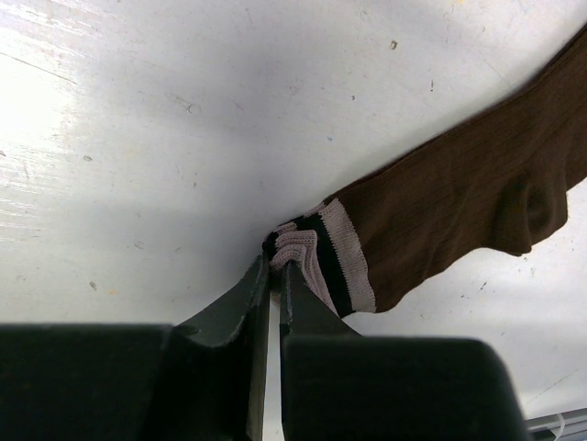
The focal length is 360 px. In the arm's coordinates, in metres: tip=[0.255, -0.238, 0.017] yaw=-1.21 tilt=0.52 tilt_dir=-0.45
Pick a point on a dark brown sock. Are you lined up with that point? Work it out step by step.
Dark brown sock: pixel (486, 184)
Going straight down, the gripper lands at: (269, 252)
Offset right in the picture: about 0.111 m
Offset up in the picture: about 0.019 m
Picture right, in the arm's axes = (cos(yaw), sin(yaw)) = (cos(-1.21), sin(-1.21)) = (0.353, -0.936)
Picture up, in the arm's axes = (-sin(yaw), cos(yaw)) = (0.936, 0.353)
Move = offset right * picture right + offset up * picture up = 0.111 * (0.353, -0.936) + 0.019 * (0.936, 0.353) = (0.057, -0.097) m
Target = tip + move = (0.255, -0.238) + (0.057, -0.097) = (0.312, -0.335) m
Length of the move = sqrt(0.057^2 + (-0.097)^2) = 0.113 m
Lined up (within 0.02 m)? 0.113 >= 0.02, so no
